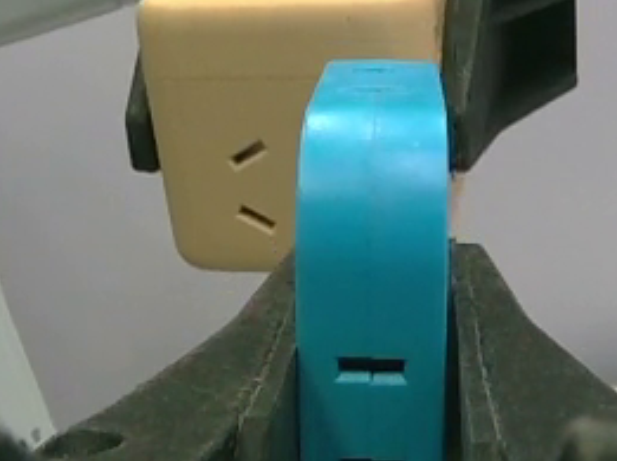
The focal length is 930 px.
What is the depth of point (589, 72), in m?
0.85
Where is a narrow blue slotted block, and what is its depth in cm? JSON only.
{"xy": [372, 169], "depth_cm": 9.7}
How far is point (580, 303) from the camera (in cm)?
88.9
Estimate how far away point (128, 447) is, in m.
0.07
